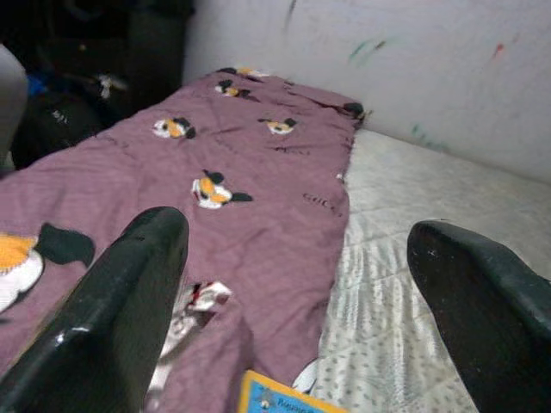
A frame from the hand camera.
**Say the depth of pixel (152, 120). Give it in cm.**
96.9 cm

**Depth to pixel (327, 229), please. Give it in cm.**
71.0 cm

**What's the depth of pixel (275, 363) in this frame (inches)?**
17.4 in

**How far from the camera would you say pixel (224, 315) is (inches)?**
15.6 in

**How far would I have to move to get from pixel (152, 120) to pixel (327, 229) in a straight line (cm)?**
58.9 cm

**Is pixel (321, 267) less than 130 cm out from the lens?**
yes

